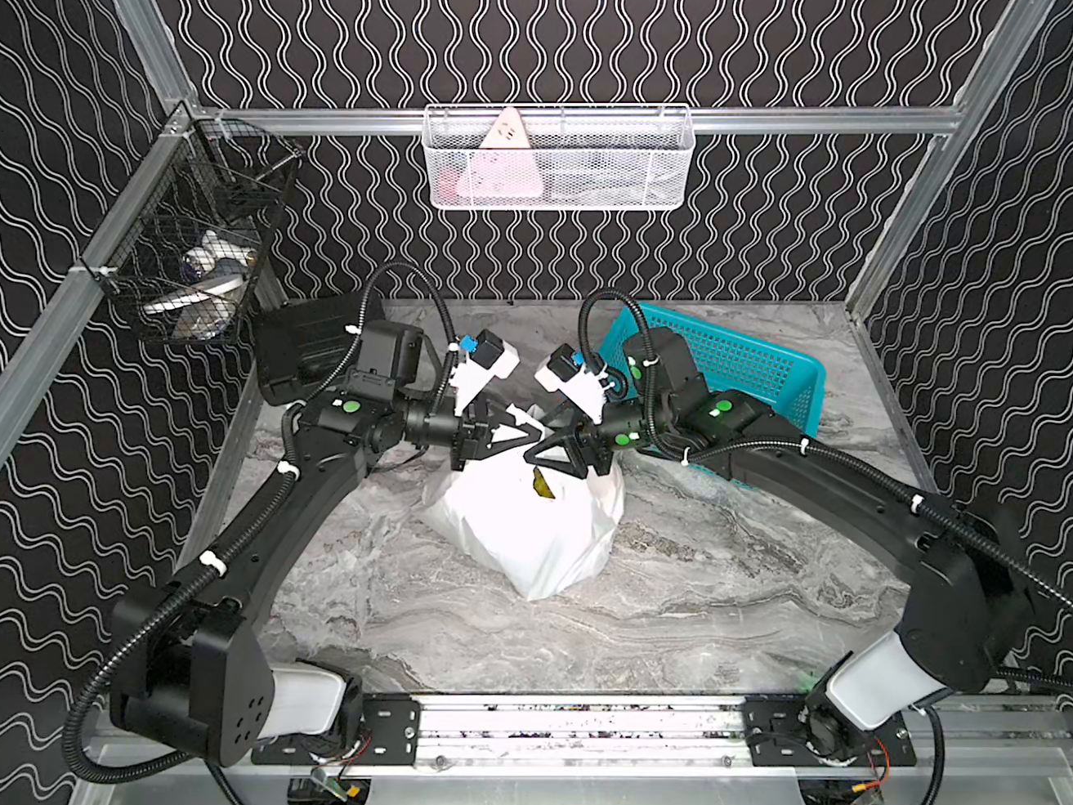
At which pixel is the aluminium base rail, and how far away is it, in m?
(457, 736), 0.770 m
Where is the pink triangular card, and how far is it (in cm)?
(504, 164), 90.5 cm
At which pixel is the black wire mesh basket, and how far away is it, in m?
(185, 256), 0.858 m
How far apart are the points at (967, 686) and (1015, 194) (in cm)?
70.8
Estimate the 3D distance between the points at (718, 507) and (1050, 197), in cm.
60.6
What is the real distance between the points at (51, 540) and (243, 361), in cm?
50.2
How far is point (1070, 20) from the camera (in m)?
0.776
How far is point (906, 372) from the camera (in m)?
1.117
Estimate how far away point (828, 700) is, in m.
0.655
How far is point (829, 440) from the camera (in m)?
1.034
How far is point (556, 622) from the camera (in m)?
0.847
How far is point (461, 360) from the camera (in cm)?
65.4
